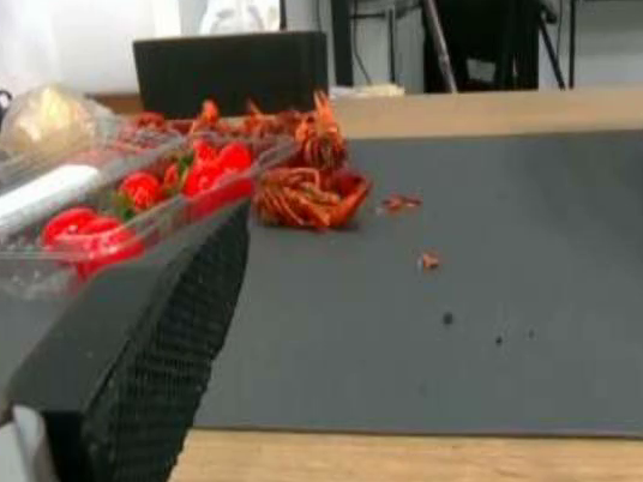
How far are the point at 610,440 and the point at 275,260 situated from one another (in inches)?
8.36

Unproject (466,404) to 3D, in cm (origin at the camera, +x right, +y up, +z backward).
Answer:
(5.5, -4.7, -21.8)

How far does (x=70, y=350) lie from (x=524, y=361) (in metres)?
0.187

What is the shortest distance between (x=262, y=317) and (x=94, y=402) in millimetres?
216

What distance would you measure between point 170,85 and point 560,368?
0.656 meters

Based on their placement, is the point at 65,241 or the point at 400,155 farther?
the point at 400,155

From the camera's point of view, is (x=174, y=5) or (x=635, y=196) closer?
(x=635, y=196)

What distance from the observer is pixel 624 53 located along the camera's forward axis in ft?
8.308

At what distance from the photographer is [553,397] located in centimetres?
21.1

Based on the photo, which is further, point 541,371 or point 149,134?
point 149,134

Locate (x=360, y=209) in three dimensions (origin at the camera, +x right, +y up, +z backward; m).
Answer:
(0.029, 0.017, -0.416)

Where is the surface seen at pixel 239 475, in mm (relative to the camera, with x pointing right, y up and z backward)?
(-27, -60, -211)

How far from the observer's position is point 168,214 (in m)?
0.364

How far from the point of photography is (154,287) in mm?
101

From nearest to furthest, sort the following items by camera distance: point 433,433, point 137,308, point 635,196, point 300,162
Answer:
1. point 137,308
2. point 433,433
3. point 635,196
4. point 300,162

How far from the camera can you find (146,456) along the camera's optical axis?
93mm

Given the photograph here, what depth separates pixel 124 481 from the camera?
88 millimetres

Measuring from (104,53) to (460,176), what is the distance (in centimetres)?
61.4

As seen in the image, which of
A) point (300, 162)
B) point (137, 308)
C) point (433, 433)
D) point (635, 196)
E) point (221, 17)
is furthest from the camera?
point (221, 17)

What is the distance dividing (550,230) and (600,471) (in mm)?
181

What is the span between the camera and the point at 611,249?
30.5 centimetres

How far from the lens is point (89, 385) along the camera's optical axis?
0.278ft

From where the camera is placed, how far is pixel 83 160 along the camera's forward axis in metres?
0.509
